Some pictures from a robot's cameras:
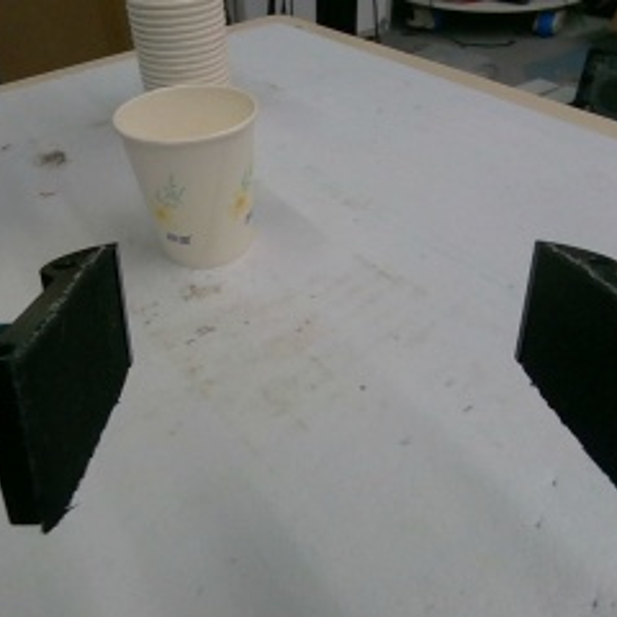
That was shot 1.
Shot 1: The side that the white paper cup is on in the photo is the left.
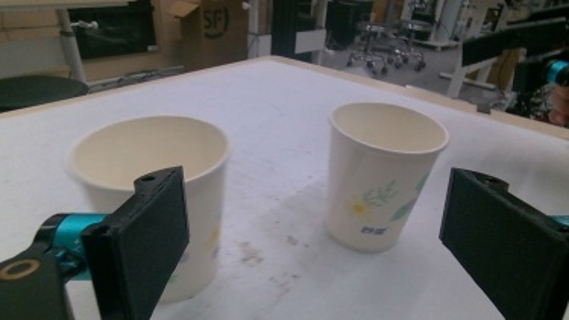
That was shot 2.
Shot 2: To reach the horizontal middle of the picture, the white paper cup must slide left.
